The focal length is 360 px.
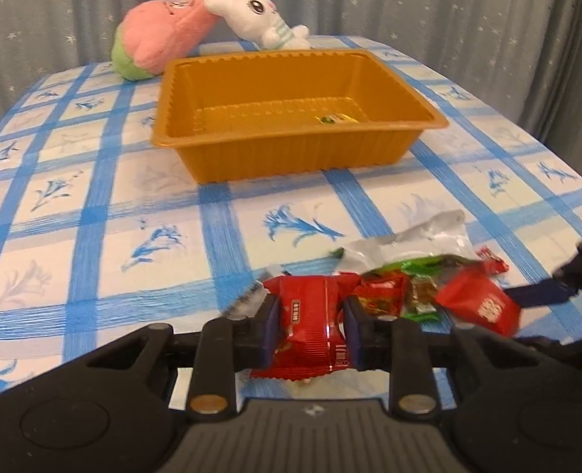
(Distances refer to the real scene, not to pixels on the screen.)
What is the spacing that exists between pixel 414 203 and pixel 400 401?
275 millimetres

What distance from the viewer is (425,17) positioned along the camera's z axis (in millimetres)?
791

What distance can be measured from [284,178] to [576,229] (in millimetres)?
314

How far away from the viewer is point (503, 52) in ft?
3.055

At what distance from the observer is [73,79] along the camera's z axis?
552 mm

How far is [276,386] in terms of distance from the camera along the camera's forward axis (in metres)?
0.191

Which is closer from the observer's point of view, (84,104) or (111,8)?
(84,104)

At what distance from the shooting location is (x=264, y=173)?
0.329 m

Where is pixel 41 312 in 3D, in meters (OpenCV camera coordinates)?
(-0.186, 0.059, 0.212)

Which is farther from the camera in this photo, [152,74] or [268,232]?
[152,74]

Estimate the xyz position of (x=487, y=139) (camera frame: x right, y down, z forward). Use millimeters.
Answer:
(265, -129, 416)

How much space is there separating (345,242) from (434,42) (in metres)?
0.914

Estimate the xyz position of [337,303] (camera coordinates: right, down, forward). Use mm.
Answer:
(19, 28, 146)

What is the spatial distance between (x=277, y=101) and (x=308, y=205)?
20.4cm

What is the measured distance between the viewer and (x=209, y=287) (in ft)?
0.793

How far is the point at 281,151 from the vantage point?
303 mm

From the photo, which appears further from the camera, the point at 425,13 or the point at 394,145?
the point at 425,13

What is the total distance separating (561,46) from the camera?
90.8 cm

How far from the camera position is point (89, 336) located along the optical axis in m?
0.206

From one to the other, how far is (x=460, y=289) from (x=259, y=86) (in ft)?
1.134

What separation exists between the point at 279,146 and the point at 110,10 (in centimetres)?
64.8

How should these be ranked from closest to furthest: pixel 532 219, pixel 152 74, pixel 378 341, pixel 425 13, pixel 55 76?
pixel 378 341 → pixel 532 219 → pixel 152 74 → pixel 55 76 → pixel 425 13

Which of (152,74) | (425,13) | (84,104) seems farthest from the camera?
(425,13)
